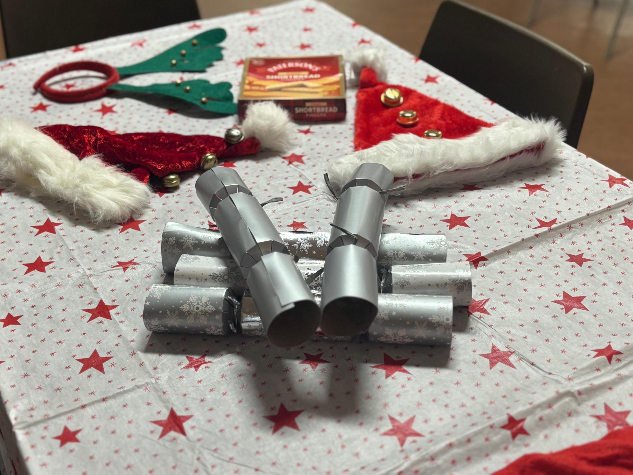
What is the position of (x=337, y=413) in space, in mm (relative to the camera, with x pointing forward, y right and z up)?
(652, 22, -182)

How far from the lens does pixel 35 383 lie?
0.70 metres

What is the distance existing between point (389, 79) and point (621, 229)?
0.60 m

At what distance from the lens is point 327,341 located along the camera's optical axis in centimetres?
74

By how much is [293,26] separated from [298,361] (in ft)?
3.57

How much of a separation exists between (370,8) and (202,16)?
0.97m

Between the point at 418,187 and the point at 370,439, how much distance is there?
1.55 ft

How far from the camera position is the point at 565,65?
4.07 feet

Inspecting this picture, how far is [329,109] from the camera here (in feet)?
3.91

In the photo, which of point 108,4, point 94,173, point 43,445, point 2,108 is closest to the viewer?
point 43,445

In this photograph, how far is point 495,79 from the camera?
4.56ft

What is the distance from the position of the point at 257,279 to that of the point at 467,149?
488mm

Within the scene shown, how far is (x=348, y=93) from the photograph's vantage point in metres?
1.29

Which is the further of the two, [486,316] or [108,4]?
[108,4]

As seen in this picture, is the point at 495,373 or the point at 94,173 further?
the point at 94,173

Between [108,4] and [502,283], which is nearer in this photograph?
[502,283]

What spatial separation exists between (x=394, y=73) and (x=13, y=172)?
77 cm

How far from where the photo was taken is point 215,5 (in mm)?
3786

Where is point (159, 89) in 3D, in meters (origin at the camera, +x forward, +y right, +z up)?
(1.28, -0.32, 0.30)

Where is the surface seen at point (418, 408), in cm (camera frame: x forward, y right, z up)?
(65, 11, -18)

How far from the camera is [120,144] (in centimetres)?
106

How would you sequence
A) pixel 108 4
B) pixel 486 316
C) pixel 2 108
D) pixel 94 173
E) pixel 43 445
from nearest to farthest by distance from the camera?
pixel 43 445, pixel 486 316, pixel 94 173, pixel 2 108, pixel 108 4

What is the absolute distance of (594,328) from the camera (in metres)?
0.74
